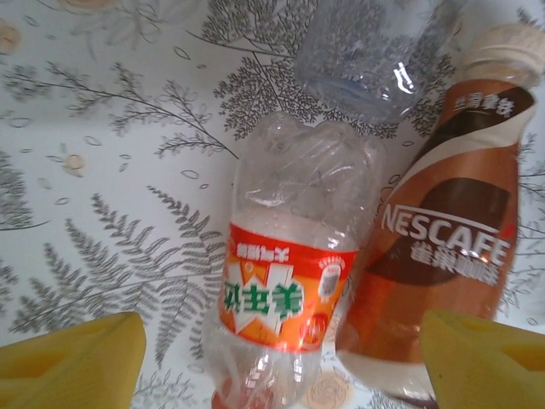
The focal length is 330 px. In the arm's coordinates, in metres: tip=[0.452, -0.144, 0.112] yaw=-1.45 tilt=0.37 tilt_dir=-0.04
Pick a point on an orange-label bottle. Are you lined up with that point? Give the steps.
Orange-label bottle: pixel (283, 285)
Going straight down, the gripper lands at: (276, 291)
Gap right in the picture ≈ 0.002 m
Gap up in the picture ≈ 0.002 m
Picture right, in the arm's axes = (cos(yaw), sin(yaw)) = (cos(-1.45), sin(-1.45)) = (0.121, -0.993)
Picture up, in the arm's axes = (-sin(yaw), cos(yaw)) = (0.993, 0.121)
Move = gap right · picture right + gap up · picture up = 0.002 · (0.121, -0.993) + 0.002 · (0.993, 0.121) = (0.002, -0.002) m
New position = tip + move = (0.452, -0.144) + (0.002, -0.002) = (0.454, -0.146) m
Length of the move = √(0.002² + (-0.002)²) = 0.003 m
Lined up (within 0.02 m)? 0.003 < 0.02, so yes
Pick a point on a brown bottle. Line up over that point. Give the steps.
Brown bottle: pixel (439, 251)
Going straight down, the gripper lands at: (276, 291)
Gap right in the picture ≈ 0.062 m
Gap up in the picture ≈ 0.013 m
Picture right, in the arm's axes = (cos(yaw), sin(yaw)) = (cos(-1.45), sin(-1.45)) = (0.121, -0.993)
Picture up, in the arm's axes = (-sin(yaw), cos(yaw)) = (0.993, 0.121)
Move = gap right · picture right + gap up · picture up = 0.062 · (0.121, -0.993) + 0.013 · (0.993, 0.121) = (0.020, -0.060) m
New position = tip + move = (0.452, -0.144) + (0.020, -0.060) = (0.472, -0.204) m
Length of the move = √(0.020² + (-0.060)²) = 0.063 m
Already lined up (within 0.02 m)? 0.063 ≥ 0.02, so no
